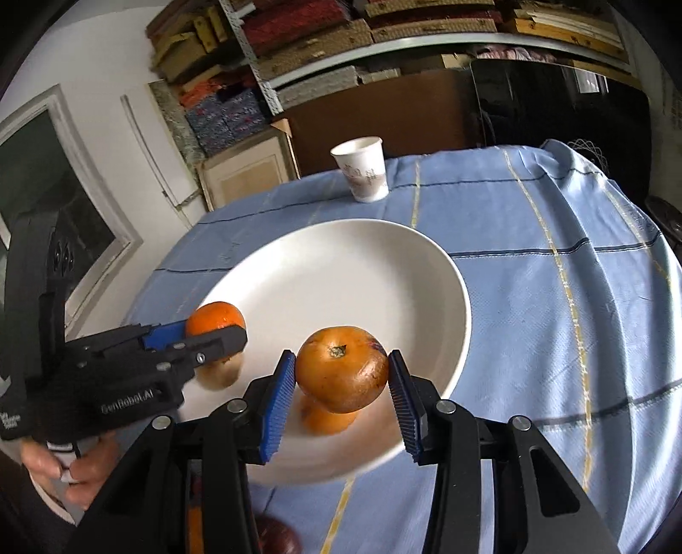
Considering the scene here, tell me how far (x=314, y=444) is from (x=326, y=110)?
49.10 inches

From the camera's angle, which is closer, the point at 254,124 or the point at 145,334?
the point at 145,334

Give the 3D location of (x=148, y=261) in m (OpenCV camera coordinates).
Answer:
(-1.047, -0.157, 1.130)

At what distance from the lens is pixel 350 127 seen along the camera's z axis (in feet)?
3.341

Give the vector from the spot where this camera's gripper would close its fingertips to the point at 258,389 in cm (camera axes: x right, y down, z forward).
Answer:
(-3.2, 0.0, -4.1)

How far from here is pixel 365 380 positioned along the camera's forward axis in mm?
106

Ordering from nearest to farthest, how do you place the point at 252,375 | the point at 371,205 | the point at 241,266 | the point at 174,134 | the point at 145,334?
the point at 145,334, the point at 252,375, the point at 241,266, the point at 371,205, the point at 174,134

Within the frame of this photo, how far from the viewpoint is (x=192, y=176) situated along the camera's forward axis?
1319 mm

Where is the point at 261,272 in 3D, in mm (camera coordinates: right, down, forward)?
(-93, -21, 289)

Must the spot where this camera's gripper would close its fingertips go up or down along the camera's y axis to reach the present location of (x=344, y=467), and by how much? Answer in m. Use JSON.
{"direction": "down", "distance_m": 0.056}

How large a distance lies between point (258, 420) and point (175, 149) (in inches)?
67.40

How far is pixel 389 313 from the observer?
8.44 inches

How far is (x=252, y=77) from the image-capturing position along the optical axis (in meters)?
1.048

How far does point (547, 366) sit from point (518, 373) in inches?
0.97

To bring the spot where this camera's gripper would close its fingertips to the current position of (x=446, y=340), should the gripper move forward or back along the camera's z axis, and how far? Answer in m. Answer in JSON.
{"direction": "forward", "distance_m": 0.029}

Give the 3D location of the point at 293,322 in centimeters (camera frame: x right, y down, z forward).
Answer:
(-4.6, 2.9, 24.2)

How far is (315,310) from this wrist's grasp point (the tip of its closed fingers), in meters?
0.119

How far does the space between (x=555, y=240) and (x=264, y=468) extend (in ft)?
1.068

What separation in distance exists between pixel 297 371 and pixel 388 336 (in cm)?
10.1

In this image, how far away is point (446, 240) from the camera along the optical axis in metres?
0.261

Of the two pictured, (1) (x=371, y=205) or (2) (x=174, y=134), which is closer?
(1) (x=371, y=205)

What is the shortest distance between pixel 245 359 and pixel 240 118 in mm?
1463

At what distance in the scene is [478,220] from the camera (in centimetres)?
26.6

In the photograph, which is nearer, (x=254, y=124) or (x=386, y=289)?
(x=386, y=289)

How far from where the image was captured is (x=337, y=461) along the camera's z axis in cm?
12.6

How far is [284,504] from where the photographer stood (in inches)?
5.18

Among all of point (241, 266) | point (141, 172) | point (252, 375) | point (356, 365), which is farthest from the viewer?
point (141, 172)
